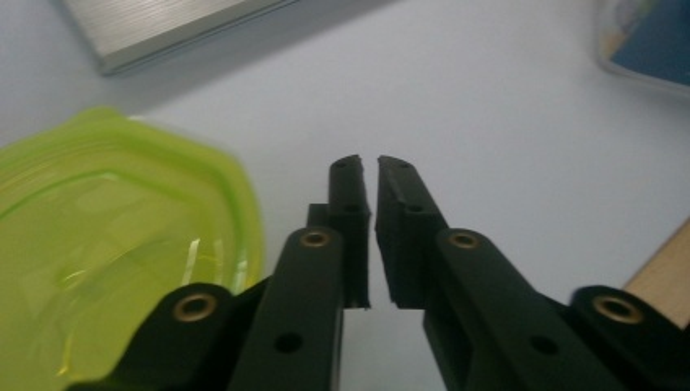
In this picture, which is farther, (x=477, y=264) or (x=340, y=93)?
(x=340, y=93)

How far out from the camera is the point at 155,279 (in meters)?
0.15

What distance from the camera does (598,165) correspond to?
0.651 feet

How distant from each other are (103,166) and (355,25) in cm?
18.5

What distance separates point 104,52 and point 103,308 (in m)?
0.15

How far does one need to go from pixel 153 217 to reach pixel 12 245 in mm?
60

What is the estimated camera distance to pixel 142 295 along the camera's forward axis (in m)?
0.14

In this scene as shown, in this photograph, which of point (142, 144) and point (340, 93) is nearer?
point (142, 144)

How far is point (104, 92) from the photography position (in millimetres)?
209

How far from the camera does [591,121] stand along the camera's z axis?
0.22 metres

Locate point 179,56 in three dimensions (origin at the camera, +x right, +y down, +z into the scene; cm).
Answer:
(-10.7, -9.0, 22.7)

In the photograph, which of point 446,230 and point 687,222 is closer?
point 446,230

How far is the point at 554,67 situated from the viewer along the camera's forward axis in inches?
9.43

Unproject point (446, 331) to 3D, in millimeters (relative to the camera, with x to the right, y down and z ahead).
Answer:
(21, 28, 72)

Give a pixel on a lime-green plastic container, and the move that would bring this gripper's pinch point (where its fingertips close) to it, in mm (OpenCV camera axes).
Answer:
(98, 245), offset (-123, 15, 47)

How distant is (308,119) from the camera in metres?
0.20

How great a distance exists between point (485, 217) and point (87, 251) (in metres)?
0.19

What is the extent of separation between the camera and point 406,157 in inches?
7.65
